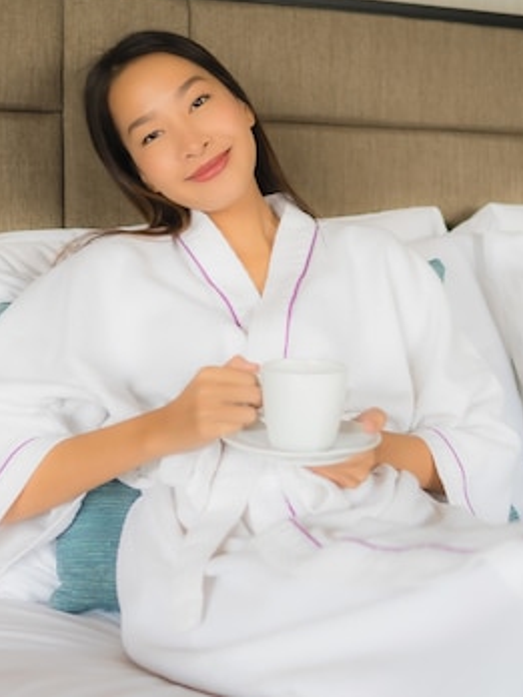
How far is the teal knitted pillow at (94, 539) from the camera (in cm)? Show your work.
Edge pixels: (106, 483), (82, 614)
True size ≈ 15.9 cm
Size in the image = √((106 − 82)² + (614 − 483)²) = 133 px
Focal length ≈ 1280 px
Distance = focal length × true size ÷ size in the image = 1280 × 15.9 ÷ 133 = 153.0 cm
